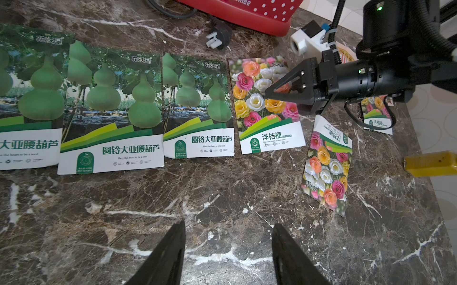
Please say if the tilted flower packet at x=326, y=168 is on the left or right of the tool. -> right
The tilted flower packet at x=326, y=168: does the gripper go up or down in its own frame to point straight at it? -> down
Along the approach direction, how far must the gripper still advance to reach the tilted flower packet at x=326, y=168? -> 21.1cm
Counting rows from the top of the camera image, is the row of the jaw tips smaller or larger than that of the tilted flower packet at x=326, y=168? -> larger
